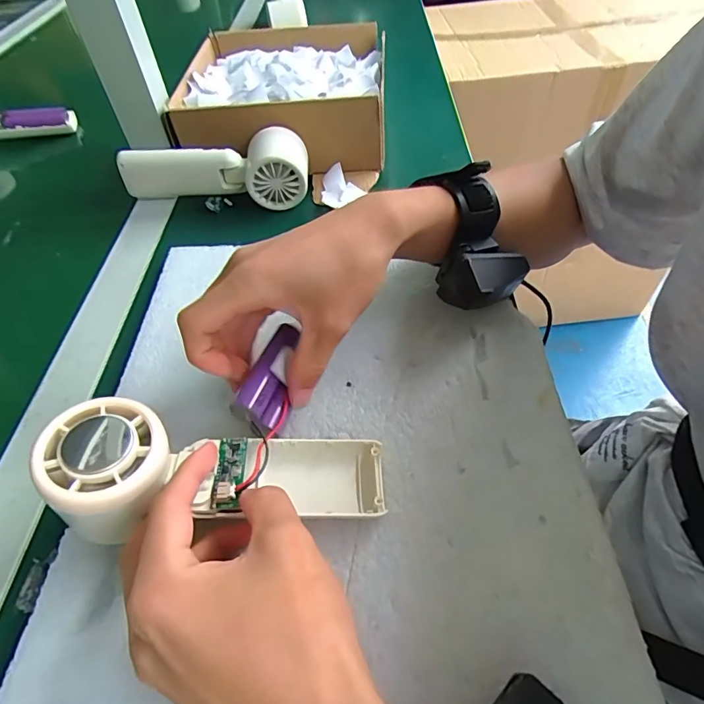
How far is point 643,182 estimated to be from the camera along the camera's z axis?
0.295 meters

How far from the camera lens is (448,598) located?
21.5 cm

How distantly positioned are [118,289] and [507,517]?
13.31 inches

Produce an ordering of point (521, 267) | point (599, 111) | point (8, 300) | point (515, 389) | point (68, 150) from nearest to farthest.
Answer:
point (515, 389), point (521, 267), point (68, 150), point (8, 300), point (599, 111)

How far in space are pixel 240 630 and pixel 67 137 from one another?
63.8 cm

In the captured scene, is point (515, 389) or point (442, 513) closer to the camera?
point (442, 513)

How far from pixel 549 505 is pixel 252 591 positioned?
0.158 metres

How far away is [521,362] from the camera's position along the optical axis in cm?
29.7

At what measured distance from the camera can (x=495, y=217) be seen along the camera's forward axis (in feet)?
0.996

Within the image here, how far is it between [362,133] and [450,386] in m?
0.270

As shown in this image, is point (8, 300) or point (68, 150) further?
point (8, 300)

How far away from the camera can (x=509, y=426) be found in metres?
0.266

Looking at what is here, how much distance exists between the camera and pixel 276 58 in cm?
48.7

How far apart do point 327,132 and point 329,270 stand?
0.249m

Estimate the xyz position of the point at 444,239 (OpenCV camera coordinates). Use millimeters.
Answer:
(60, -73, 297)

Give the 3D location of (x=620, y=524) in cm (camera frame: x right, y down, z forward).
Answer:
(21.5, 13.8, 36.7)

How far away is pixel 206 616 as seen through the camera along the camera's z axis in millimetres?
157

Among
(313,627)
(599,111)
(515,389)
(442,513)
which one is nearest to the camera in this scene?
(313,627)

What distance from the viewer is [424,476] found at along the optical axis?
0.834 ft

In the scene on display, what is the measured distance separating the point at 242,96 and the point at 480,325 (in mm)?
325

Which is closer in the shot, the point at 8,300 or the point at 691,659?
the point at 691,659

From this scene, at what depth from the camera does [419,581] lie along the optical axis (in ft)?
0.723

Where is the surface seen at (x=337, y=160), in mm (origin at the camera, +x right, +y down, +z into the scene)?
(-14, -189, 452)
